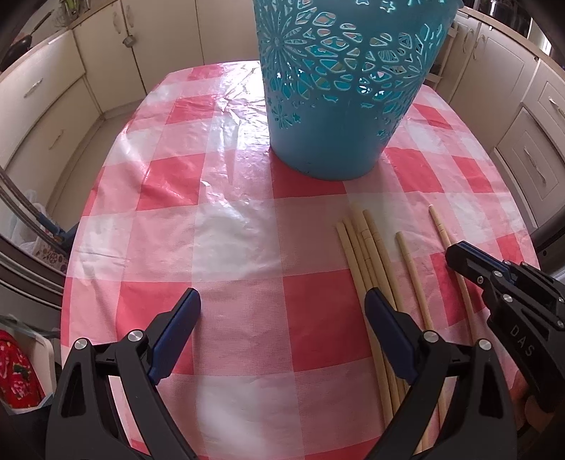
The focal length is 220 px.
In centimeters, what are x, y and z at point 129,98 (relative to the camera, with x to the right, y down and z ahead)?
(-88.8, -76.4, 86.6)

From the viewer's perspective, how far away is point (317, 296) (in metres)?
0.123

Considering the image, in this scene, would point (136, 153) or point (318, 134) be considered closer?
point (318, 134)

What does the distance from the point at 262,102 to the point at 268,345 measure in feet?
0.776

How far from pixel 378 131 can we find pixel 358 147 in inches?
0.71

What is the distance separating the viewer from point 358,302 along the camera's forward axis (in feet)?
0.400

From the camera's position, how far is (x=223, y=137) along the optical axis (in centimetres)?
18.8

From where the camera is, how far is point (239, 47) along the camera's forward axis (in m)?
0.764

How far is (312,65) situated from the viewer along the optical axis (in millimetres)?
87

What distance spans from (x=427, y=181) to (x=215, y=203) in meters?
0.189

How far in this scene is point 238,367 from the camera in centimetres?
10.1

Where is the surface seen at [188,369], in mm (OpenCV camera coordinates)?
(-53, 79, 99)

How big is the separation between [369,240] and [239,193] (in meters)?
0.098

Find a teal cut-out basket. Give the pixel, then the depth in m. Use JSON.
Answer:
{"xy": [350, 87], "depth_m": 0.092}

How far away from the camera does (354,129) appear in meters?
0.119

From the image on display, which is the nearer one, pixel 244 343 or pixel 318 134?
pixel 244 343

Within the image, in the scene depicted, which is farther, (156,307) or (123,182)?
(123,182)

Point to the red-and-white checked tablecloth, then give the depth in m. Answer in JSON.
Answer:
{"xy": [226, 248], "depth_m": 0.136}

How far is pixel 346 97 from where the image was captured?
0.098 m
